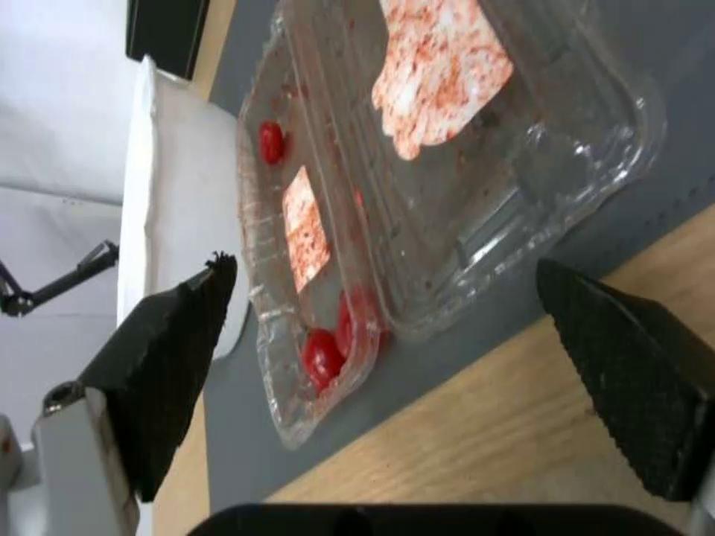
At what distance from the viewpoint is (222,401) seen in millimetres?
340

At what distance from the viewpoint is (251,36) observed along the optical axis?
369 millimetres

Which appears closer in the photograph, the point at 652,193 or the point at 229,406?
the point at 652,193

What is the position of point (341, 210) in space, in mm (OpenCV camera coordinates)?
(-10, -23, 198)

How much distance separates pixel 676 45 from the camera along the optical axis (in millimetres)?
98

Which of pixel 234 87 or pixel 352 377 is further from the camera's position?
pixel 234 87

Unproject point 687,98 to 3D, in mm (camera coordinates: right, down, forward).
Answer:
(88, -34, 96)

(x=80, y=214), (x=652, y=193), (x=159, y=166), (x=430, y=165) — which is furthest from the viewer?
(x=80, y=214)

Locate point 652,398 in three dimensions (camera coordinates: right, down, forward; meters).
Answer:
(0.062, 0.021, 0.077)

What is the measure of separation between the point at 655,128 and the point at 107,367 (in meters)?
0.147

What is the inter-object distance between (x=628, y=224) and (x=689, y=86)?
0.098 ft

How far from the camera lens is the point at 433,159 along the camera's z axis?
0.528 feet

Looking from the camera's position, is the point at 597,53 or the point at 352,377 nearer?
the point at 597,53

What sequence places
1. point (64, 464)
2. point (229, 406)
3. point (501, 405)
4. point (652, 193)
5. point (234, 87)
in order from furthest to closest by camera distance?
point (234, 87) → point (229, 406) → point (501, 405) → point (652, 193) → point (64, 464)

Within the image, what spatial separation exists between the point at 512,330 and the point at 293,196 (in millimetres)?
154

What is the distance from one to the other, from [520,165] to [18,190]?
3.428 ft

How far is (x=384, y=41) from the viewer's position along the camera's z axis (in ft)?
0.620

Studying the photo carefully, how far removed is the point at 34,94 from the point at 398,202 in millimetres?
837

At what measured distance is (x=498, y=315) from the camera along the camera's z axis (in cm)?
13.6

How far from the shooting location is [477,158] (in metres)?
0.144

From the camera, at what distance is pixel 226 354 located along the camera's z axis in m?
0.333

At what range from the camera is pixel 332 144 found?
0.215m

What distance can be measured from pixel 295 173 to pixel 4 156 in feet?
2.782
